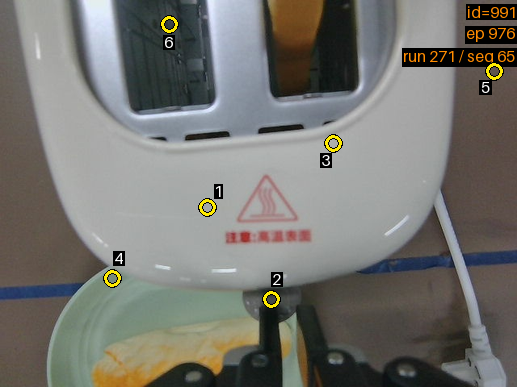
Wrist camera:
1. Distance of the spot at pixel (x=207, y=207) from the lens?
111 mm.
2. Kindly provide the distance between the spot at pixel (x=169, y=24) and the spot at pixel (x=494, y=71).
221 mm.
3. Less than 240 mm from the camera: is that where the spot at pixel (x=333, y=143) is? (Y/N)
Y.
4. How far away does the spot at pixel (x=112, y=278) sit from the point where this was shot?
263 mm.
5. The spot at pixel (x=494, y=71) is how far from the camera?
256 mm.
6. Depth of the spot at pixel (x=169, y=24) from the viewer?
168 mm.
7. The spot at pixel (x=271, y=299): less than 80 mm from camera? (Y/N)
N.
